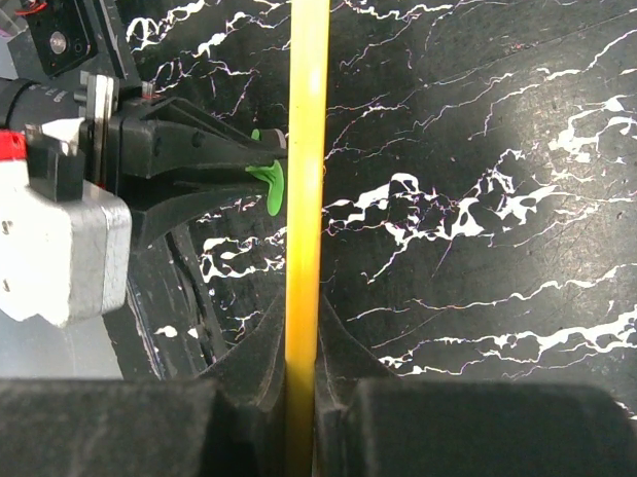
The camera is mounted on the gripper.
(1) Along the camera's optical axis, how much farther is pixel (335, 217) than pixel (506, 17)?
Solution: 7.1 cm.
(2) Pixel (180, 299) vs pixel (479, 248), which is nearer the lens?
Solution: Pixel (479, 248).
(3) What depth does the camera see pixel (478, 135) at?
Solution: 30.7 cm.
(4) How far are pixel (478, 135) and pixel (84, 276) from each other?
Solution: 26.1 cm.
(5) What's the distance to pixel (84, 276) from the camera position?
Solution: 13.8 cm.
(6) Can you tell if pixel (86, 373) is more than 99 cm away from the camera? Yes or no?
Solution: No.
